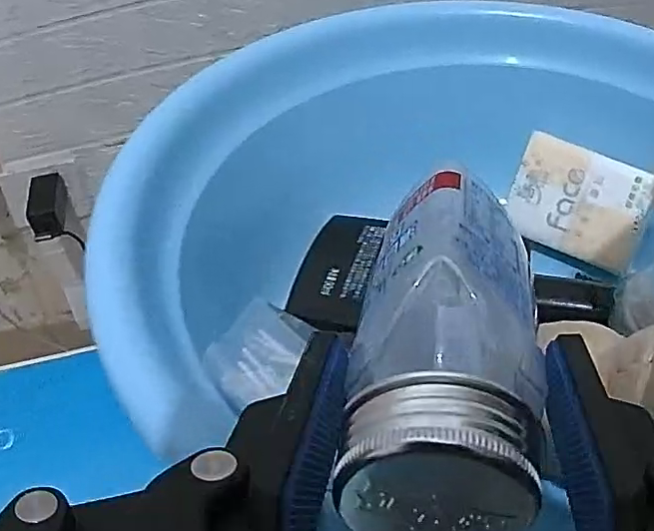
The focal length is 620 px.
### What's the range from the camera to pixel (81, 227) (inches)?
29.8 in

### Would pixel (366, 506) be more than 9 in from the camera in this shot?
no

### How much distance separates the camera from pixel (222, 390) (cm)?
15.2 cm

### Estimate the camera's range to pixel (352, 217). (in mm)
262 mm

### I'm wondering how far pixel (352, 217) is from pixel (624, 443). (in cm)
19.0 cm

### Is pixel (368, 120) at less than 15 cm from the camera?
no

